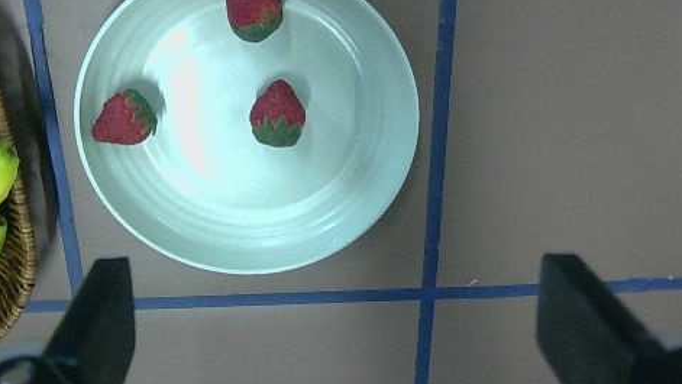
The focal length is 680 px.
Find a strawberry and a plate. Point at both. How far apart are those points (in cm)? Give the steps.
Strawberry: pixel (278, 116), depth ≈ 37.5 cm
Plate: pixel (220, 200), depth ≈ 42.4 cm
Offset in the image plane ≈ 6.5 cm
Depth offset = 42.4 - 37.5 = 4.9 cm
Total distance = √(offset in the image plane² + depth offset²) = √(6.5² + 4.9²) = 8.1 cm
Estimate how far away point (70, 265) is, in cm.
44.8
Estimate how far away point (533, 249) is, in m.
0.450
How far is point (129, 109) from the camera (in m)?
0.376
